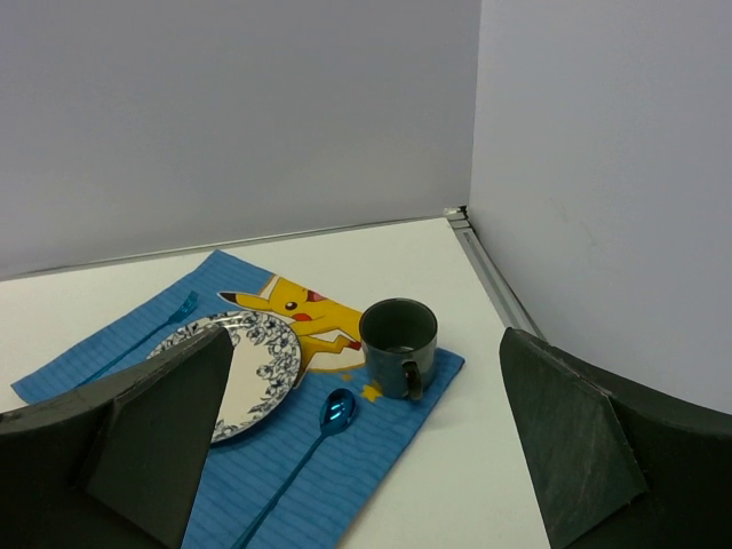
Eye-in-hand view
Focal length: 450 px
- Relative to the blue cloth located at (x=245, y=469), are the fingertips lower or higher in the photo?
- Higher.
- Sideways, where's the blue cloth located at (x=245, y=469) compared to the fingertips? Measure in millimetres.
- 125mm left.
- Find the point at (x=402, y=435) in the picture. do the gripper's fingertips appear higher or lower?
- Higher.
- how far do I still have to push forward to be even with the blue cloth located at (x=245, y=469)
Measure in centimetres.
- 7.2cm.
